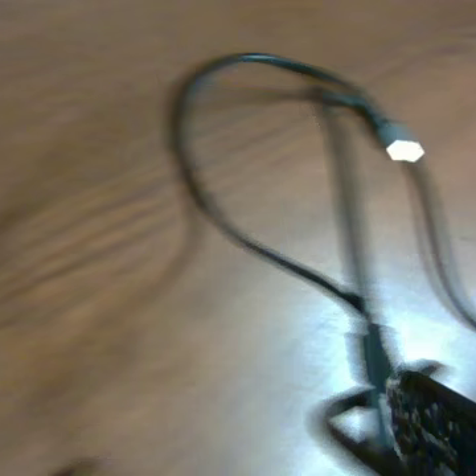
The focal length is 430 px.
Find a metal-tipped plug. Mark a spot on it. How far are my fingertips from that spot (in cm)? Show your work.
Where the fingertips would meet: pixel (192, 390), depth ~ 9.5 cm
Metal-tipped plug: pixel (402, 147), depth ~ 34.0 cm
Ahead = object depth - fingertip depth = 34.0 - 9.5 = 24.5 cm
Right of the fingertips ~ 16.5 cm
Down from the fingertips ~ -10.7 cm
Total distance = sqrt(ahead**2 + right**2 + down**2) = sqrt(24.5**2 + 16.5**2 + (-10.7)**2) = 31.4 cm
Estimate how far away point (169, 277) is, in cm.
24.8
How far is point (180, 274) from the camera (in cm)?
25.1
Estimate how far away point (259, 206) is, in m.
0.28
